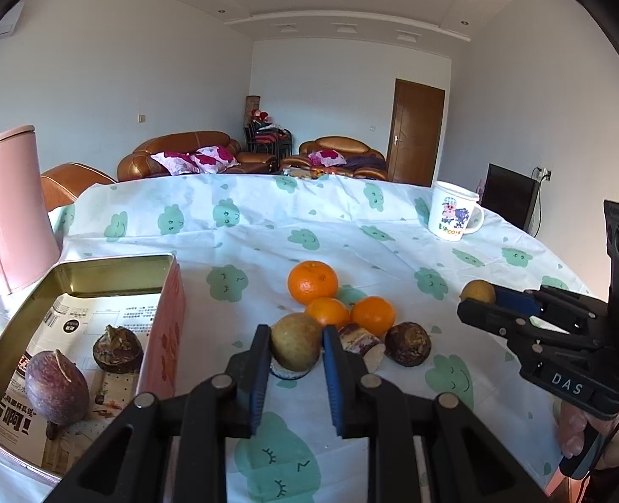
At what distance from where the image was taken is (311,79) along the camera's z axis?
377.7 cm

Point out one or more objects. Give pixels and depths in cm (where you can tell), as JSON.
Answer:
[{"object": "open pink tin", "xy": [168, 342], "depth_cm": 14.7}, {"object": "small brown-green round fruit", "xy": [296, 347], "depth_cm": 10.1}, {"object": "pink kettle", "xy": [14, 215]}, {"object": "dark brown fruit", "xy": [407, 343], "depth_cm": 17.9}, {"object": "purple fruit", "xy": [57, 387]}]

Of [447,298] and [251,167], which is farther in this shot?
[251,167]

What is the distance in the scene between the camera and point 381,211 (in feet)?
1.614

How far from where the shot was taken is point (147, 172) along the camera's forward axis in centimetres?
201.2

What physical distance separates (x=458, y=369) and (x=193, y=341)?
0.222 m

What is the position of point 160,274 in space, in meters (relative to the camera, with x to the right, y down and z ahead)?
(-0.140, 0.020, 0.212)

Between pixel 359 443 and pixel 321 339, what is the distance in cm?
7.9

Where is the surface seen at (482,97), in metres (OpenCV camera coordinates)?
(2.386, -2.142, 2.454)

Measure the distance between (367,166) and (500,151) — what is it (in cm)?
191.2

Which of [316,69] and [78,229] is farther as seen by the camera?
[316,69]

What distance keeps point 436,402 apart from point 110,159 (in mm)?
2918

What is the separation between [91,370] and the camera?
0.126 meters

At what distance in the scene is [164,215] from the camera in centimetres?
36.5

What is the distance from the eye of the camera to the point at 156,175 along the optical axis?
2.054 meters

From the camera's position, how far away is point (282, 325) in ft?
0.355

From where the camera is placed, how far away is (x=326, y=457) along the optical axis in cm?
11.1

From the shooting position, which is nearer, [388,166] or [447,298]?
[447,298]
